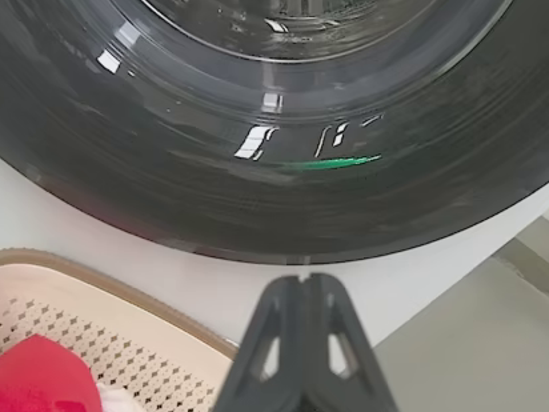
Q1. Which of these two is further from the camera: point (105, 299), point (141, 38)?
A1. Point (105, 299)

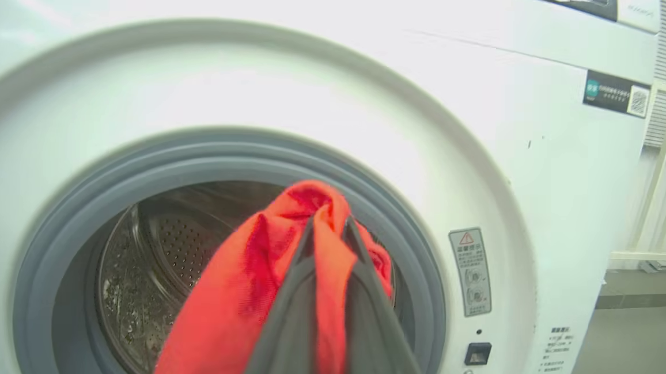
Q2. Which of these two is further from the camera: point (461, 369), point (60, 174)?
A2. Point (461, 369)

